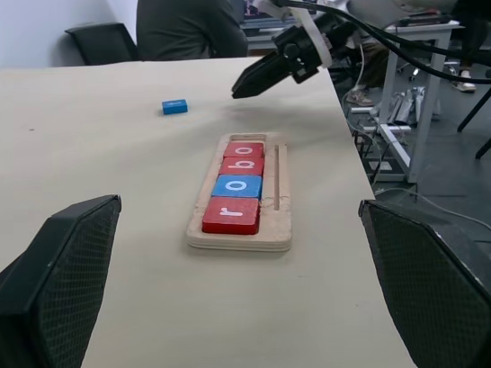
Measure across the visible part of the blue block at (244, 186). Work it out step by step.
Real span ≈ 3.1 cm
Edges: (215, 185), (261, 187)
Apparent span = √((261 - 215)² + (187 - 185)²) = 46 px
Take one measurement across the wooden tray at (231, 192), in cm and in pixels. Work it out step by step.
Real span ≈ 6.0 cm
Edges: (200, 192), (290, 192)
Apparent span = 290 - 200 = 90 px
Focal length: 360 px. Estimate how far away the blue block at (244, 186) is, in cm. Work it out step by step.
Distance = focal length · real span / apparent span = 360 · 3.1 / 46 = 24.3 cm
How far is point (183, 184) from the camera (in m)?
0.272
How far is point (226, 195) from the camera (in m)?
0.228
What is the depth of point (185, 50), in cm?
110.5
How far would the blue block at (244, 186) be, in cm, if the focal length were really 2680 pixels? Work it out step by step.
Distance = focal length · real span / apparent span = 2680 · 3.1 / 46 = 180.6 cm
